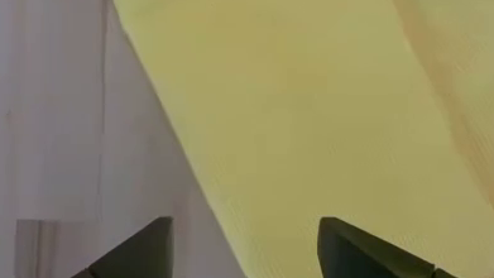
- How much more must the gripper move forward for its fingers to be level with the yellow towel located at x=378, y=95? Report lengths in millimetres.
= 87
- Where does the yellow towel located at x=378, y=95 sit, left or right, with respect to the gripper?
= right
